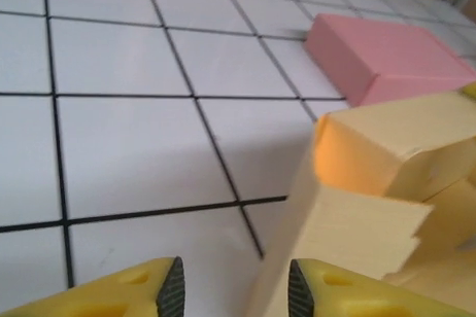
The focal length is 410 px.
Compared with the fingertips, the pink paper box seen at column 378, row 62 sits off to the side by 12.9 cm right.
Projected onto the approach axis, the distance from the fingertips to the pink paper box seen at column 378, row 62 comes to 28.4 cm.
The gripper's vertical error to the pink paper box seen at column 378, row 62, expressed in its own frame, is 3.6 cm down.
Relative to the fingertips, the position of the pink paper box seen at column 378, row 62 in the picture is higher.
